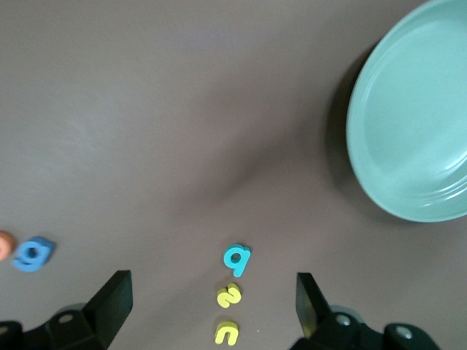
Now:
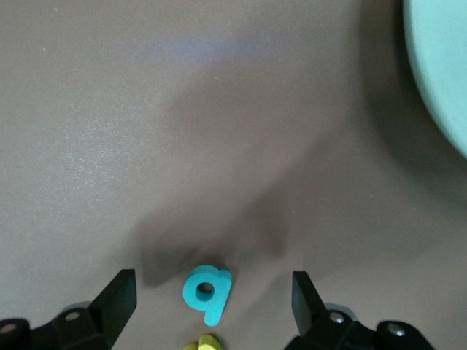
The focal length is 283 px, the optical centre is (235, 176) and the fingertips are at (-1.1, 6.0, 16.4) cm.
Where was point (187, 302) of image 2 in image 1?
[225, 263]
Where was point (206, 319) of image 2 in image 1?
[235, 273]
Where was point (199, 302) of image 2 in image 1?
[231, 264]
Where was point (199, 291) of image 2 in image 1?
[232, 258]
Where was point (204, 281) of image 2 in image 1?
[236, 252]
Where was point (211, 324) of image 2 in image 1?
[237, 276]
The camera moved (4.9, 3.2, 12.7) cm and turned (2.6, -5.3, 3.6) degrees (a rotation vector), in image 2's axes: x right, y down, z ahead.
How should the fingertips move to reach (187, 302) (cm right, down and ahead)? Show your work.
Match in image 1: (225, 263)
Lens distortion: small
Corrected for the turn = (225, 263) rotated by (-2.6, 5.3, -3.6) degrees = (257, 277)
Parallax in x = 257 - 187 = 70 px
Pixels from centre = 257 - 235 = 22 px
Depth = (focal length * move right - pixels from centre * move ahead) / parallax = (283 * 4.9 - 22 * 12.7) / 70 = (1386.7 - 279.4) / 70 = 1107.3 / 70 = 15.8 cm
Right of the camera = (x - centre x) * depth / focal length = (187 - 235) * 15.8 / 283 = -2.7 cm
Down from the camera = (y - centre y) * depth / focal length = (302 - 176) * 15.8 / 283 = 7.0 cm
From the fingertips = (right, down, depth) - fingertips = (-2.7, 7.0, 15.8) - (-1.1, 6.0, 16.4) = (-1.6, 1.0, -0.6) cm
Between the fingers? maybe
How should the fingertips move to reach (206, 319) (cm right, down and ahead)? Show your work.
Match in image 1: (235, 273)
Lens distortion: small
Corrected for the turn = (235, 273) rotated by (-2.6, 5.3, -3.6) degrees = (268, 287)
Parallax in x = 268 - 206 = 62 px
Pixels from centre = 268 - 235 = 33 px
Depth = (focal length * move right - pixels from centre * move ahead) / parallax = (283 * 4.9 - 33 * 12.7) / 62 = (1386.7 - 419.1) / 62 = 967.6 / 62 = 15.6 cm
Right of the camera = (x - centre x) * depth / focal length = (206 - 235) * 15.6 / 283 = -1.6 cm
Down from the camera = (y - centre y) * depth / focal length = (319 - 176) * 15.6 / 283 = 7.9 cm
From the fingertips = (right, down, depth) - fingertips = (-1.6, 7.9, 15.6) - (-1.1, 6.0, 16.4) = (-0.5, 1.9, -0.8) cm
Between the fingers? no
